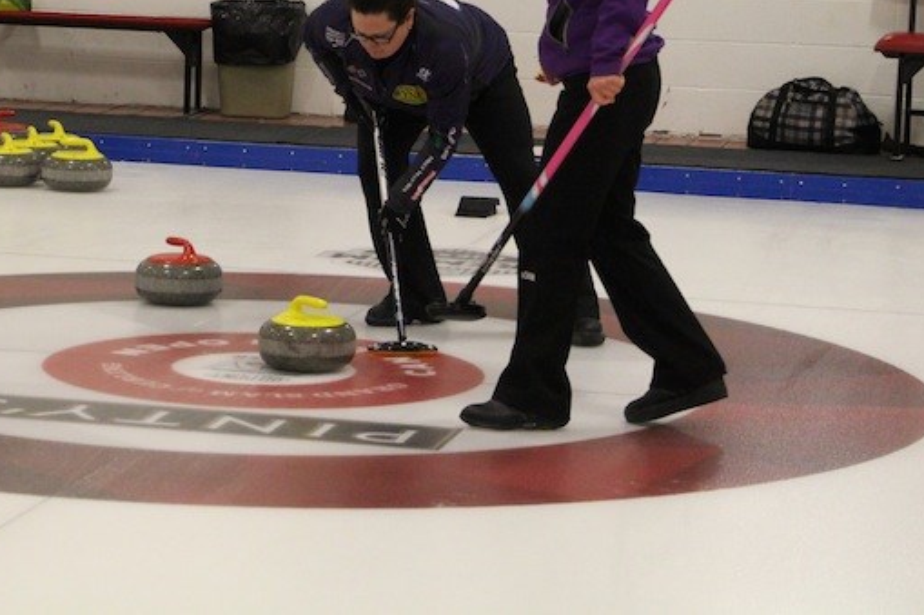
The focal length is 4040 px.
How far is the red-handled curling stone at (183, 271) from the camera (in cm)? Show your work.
Edges: (134, 273), (223, 273)
Real span: about 23.9 cm
Span in pixels = 223 - 134 = 89 px
Depth = focal length * real span / span in pixels = 4040 * 23.9 / 89 = 1084.9 cm
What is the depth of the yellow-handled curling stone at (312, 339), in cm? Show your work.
Edges: (257, 334), (356, 334)
Real span: about 22.9 cm
Span in pixels = 356 - 257 = 99 px
Depth = focal length * real span / span in pixels = 4040 * 22.9 / 99 = 934.5 cm
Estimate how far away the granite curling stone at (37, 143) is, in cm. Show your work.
Edges: (14, 141), (65, 133)
Real span: about 20.0 cm
Span in pixels = sqrt((65 - 14)^2 + (141 - 133)^2) = 52 px
Depth = focal length * real span / span in pixels = 4040 * 20.0 / 52 = 1553.8 cm
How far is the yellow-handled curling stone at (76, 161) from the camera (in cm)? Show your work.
Edges: (40, 169), (113, 169)
Real span: about 27.4 cm
Span in pixels = 113 - 40 = 73 px
Depth = focal length * real span / span in pixels = 4040 * 27.4 / 73 = 1516.4 cm
